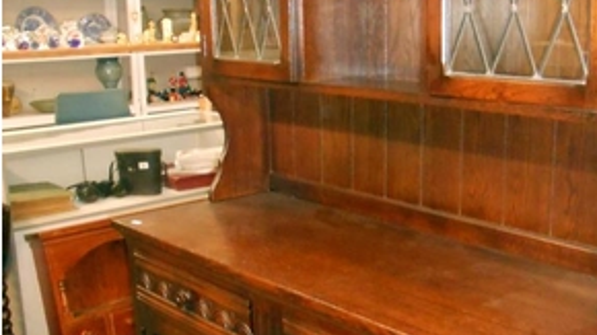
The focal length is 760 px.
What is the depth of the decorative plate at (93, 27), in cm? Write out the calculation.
Edges: (78, 27), (113, 27)
Real size ≈ 17.2 cm
Apparent size = 113 - 78 = 35 px
Depth = focal length * real size / apparent size = 760 * 17.2 / 35 = 373.5 cm
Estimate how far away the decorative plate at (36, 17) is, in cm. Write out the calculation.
Edges: (14, 24), (54, 19)
Real size ≈ 19.4 cm
Apparent size = sqrt((54 - 14)^2 + (24 - 19)^2) = 40 px
Depth = focal length * real size / apparent size = 760 * 19.4 / 40 = 368.6 cm
